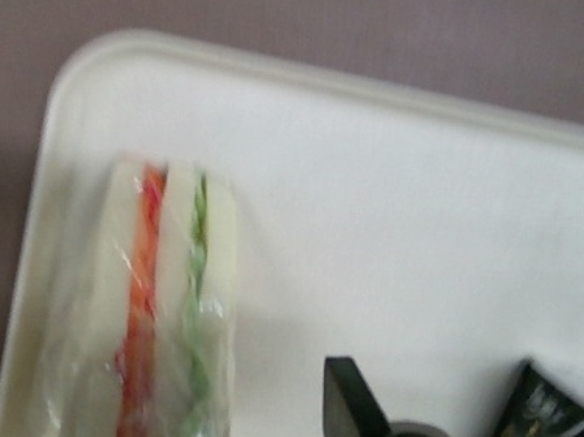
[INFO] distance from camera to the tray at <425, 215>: 25.4 centimeters.
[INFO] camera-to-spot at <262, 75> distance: 23.8 centimeters.
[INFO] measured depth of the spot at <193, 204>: 22.6 centimeters.
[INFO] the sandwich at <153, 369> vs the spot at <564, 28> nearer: The sandwich at <153, 369>.
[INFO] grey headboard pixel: Grey headboard not visible.
